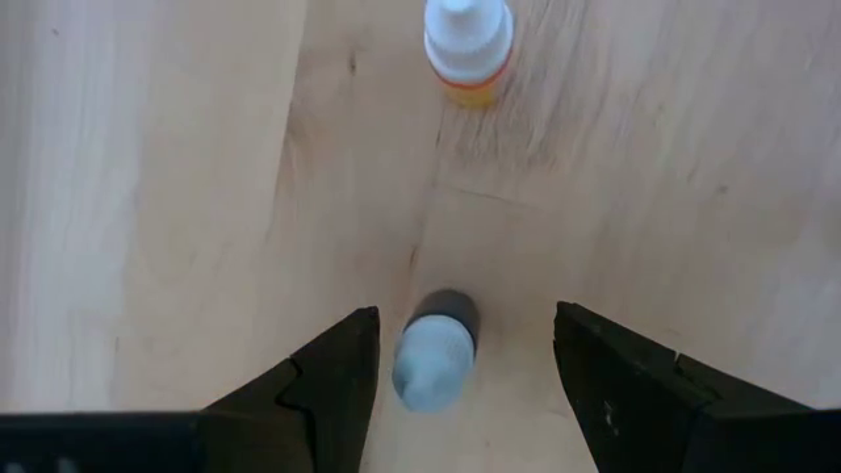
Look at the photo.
What's the distance from the claw tips to the dark bottle near (x=436, y=348)?
=> 2.5 centimeters
